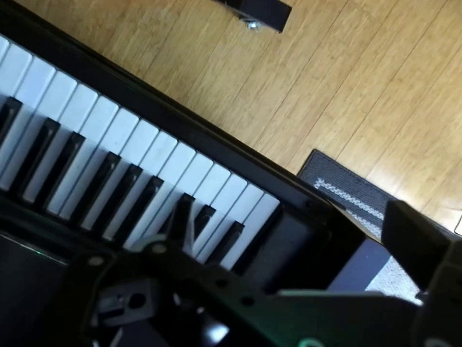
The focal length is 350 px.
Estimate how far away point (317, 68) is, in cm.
115.7
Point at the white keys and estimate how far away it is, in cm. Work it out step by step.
Location: (121, 130)
Opposite edges: (67, 219), (130, 112)
Size in the image = √((130 - 67)² + (219 - 112)²) = 124 px
Actual size ≈ 14.3 cm
Distance from the camera = focal length × actual size / size in the image = 350 × 14.3 / 124 = 40.4 cm
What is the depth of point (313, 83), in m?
1.168
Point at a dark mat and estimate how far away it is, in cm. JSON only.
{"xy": [347, 188], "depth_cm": 123.5}
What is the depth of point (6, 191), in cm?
38.5
